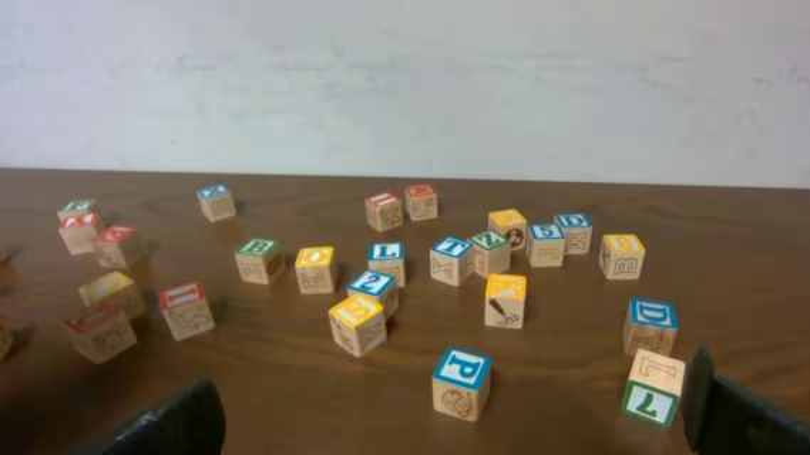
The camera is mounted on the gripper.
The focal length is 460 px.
In this image, the baseball-face cube at x=356, y=314 sits on the gripper's left.
The gap from the gripper tips to the block at x=460, y=383 is around 18.7 centimeters.
The side-to-side move that centers the gripper on the plain cube at x=649, y=326 is 13.6 centimeters to the right.
